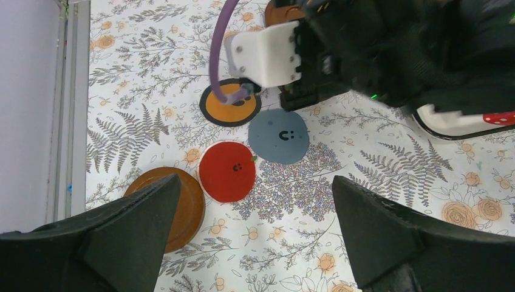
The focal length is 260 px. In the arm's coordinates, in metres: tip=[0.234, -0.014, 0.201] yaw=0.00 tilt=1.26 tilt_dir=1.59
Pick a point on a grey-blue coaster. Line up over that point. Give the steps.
Grey-blue coaster: pixel (277, 129)
Where the gripper would land: (264, 222)
Error right in the image ≈ 0.020 m
Error up in the image ≈ 0.128 m
Image right, in the arm's axes = (cos(yaw), sin(yaw)) = (cos(0.00), sin(0.00)) = (1.000, 0.000)
Image up, in the arm's axes = (-sin(yaw), cos(yaw)) = (0.000, 1.000)
Move = error right × image right + error up × image up = 0.020 × (1.000, 0.000) + 0.128 × (0.000, 1.000) = (0.020, 0.128) m
Goal = tip + move = (0.234, -0.014) + (0.020, 0.128) = (0.254, 0.114) m
Length of the move = √(0.020² + 0.128²) = 0.130 m
Lined up before the move (within 0.02 m)? 0.130 ≥ 0.02, so no
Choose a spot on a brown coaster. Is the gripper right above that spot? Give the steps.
Brown coaster: pixel (188, 218)
Where the gripper would land: (264, 222)
Error right in the image ≈ -0.095 m
Error up in the image ≈ 0.003 m
Image right, in the arm's axes = (cos(yaw), sin(yaw)) = (cos(0.00), sin(0.00)) = (1.000, 0.000)
Image up, in the arm's axes = (-sin(yaw), cos(yaw)) = (0.000, 1.000)
Move = error right × image right + error up × image up = -0.095 × (1.000, 0.000) + 0.003 × (0.000, 1.000) = (-0.095, 0.003) m
Goal = tip + move = (0.234, -0.014) + (-0.095, 0.003) = (0.139, -0.011) m
Length of the move = √((-0.095)² + 0.003²) = 0.095 m
Lined up (within 0.02 m)? 0.095 ≥ 0.02, so no
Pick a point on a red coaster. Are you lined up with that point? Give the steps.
Red coaster: pixel (228, 165)
Where the gripper would land: (264, 222)
Error right in the image ≈ -0.049 m
Error up in the image ≈ 0.074 m
Image right, in the arm's axes = (cos(yaw), sin(yaw)) = (cos(0.00), sin(0.00)) = (1.000, 0.000)
Image up, in the arm's axes = (-sin(yaw), cos(yaw)) = (0.000, 1.000)
Move = error right × image right + error up × image up = -0.049 × (1.000, 0.000) + 0.074 × (0.000, 1.000) = (-0.049, 0.074) m
Goal = tip + move = (0.234, -0.014) + (-0.049, 0.074) = (0.185, 0.060) m
Length of the move = √((-0.049)² + 0.074²) = 0.089 m
Lined up (within 0.02 m)? 0.089 ≥ 0.02, so no
